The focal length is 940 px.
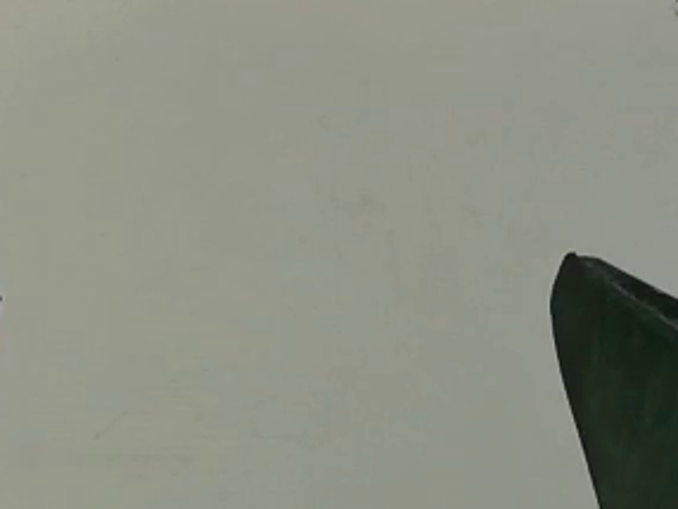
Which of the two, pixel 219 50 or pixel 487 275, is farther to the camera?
pixel 219 50

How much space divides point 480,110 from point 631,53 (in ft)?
0.431

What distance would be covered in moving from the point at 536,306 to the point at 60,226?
30.0 centimetres

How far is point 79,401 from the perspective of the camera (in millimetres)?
517

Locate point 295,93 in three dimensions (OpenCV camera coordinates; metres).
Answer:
(-0.032, -0.117, 0.672)

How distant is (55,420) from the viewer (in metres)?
0.510

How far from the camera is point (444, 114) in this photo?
656 millimetres

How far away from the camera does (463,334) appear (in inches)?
21.37

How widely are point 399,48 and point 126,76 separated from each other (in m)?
0.208

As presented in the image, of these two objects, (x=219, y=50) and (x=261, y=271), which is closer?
(x=261, y=271)

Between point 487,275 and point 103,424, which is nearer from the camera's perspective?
point 103,424

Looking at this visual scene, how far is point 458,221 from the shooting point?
59.4cm

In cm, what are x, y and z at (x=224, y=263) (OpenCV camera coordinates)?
(-7.1, 0.5, 57.5)

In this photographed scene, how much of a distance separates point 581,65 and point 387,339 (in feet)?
0.921

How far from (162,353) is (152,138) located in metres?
0.177

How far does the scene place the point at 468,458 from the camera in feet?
1.633

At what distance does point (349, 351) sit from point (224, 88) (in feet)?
0.791

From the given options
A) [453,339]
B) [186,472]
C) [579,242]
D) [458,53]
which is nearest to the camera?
[186,472]

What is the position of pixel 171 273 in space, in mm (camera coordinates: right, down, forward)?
(-102, 11, 571)

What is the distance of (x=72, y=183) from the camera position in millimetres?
618

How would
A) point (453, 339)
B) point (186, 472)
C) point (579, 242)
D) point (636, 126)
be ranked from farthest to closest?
point (636, 126) → point (579, 242) → point (453, 339) → point (186, 472)

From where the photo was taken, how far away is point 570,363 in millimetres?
146

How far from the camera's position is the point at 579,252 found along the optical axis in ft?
1.900
